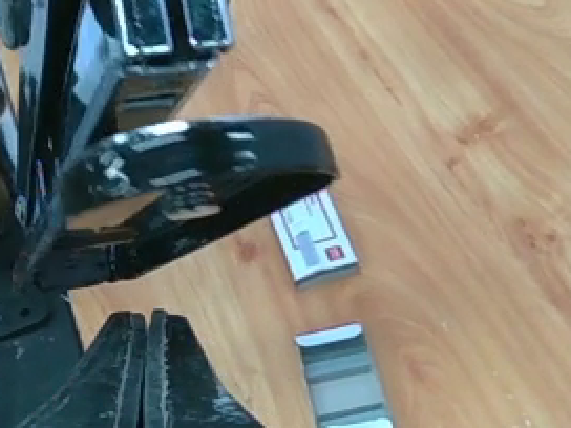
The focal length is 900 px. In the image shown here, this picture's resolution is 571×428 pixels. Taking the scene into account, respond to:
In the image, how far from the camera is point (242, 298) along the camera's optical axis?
0.55m

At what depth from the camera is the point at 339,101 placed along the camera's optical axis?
0.63 m

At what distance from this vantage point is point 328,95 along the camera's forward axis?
25.16 inches

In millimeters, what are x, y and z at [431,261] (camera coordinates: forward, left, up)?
(552, -83, -28)

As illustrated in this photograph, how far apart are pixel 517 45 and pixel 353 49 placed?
11.0cm

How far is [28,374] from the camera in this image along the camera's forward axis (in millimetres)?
525

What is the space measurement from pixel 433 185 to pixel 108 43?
0.47m

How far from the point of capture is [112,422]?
92 millimetres

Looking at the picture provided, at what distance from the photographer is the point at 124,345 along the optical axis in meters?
0.12

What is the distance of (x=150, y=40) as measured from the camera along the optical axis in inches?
4.71

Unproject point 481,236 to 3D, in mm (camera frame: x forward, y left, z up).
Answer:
(560, -113, -13)

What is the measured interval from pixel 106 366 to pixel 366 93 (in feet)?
1.77

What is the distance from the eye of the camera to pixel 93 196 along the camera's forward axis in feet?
0.36

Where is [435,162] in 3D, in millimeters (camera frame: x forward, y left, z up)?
(596, -92, 33)

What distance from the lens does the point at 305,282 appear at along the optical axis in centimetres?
54.6
